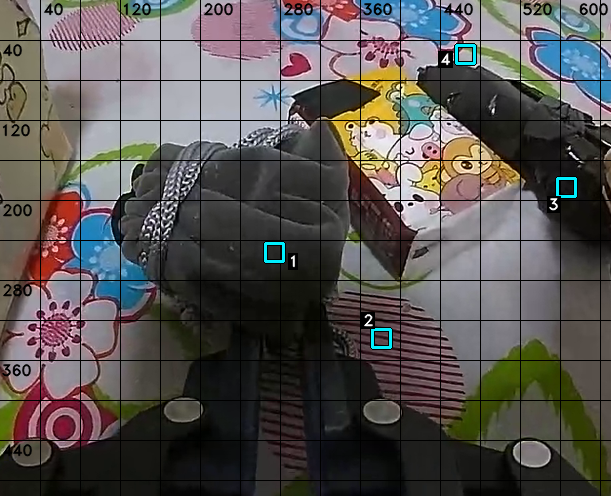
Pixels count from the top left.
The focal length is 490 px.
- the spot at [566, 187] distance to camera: 0.155 m
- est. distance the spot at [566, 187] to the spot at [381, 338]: 0.085 m
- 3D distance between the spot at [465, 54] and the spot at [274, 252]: 0.189 m
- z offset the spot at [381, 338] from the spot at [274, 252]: 0.034 m
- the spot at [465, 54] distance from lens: 0.236 m
